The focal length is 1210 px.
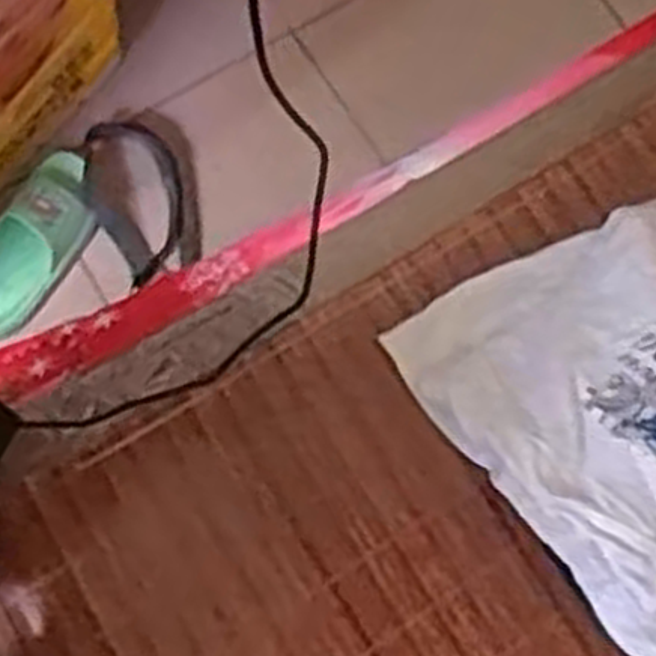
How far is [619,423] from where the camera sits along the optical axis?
1001 mm

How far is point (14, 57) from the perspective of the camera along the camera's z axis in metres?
1.265

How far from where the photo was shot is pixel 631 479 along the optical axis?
0.987 metres

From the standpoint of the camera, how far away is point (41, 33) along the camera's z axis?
1249mm

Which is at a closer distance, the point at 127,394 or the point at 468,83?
the point at 127,394

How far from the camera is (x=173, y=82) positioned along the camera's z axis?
161.2 cm

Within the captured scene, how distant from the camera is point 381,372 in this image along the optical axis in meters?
1.055

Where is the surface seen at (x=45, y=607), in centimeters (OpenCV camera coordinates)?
(-22.5, 21.9, 99.5)

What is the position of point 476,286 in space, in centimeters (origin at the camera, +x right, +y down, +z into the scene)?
(13.0, -3.8, 107.4)

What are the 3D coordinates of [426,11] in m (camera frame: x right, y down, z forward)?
(0.130, -0.417, 1.561)

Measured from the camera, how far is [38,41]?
1257 mm

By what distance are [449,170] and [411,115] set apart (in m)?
0.431

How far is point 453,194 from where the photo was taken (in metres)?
1.111

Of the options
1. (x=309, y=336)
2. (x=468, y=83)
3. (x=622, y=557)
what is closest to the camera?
(x=622, y=557)

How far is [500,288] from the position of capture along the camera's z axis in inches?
42.16

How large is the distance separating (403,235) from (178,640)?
1.281 ft

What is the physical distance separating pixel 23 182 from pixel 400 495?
0.694 meters

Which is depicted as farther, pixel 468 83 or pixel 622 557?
pixel 468 83

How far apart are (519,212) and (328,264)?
181 mm

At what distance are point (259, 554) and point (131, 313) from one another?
248 millimetres

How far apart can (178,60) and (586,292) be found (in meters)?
0.770

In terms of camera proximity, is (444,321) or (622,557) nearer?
(622,557)

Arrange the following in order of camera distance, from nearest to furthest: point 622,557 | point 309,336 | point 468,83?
point 622,557, point 309,336, point 468,83
